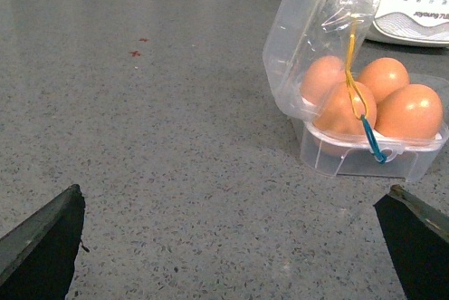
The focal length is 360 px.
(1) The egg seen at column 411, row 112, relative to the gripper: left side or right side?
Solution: Right.
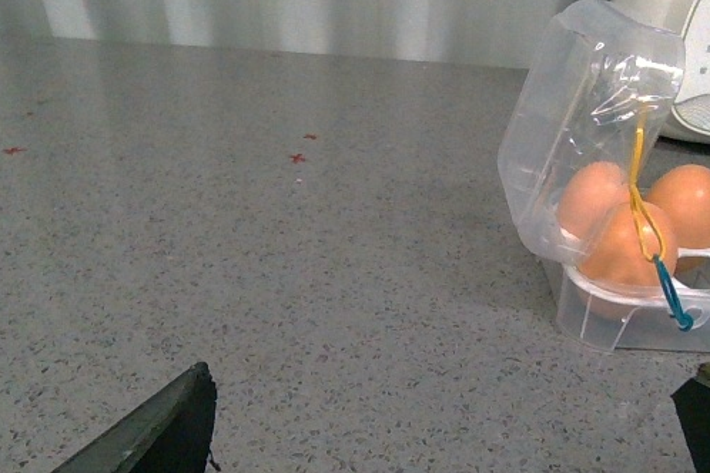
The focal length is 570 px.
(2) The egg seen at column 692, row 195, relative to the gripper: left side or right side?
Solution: Right.
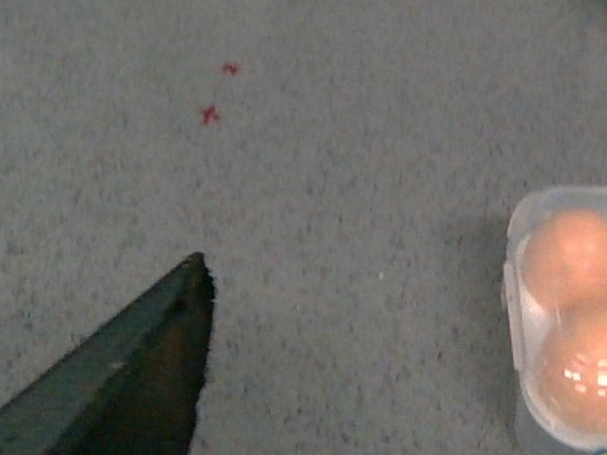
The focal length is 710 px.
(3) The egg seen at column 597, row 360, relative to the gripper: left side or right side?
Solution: Right.
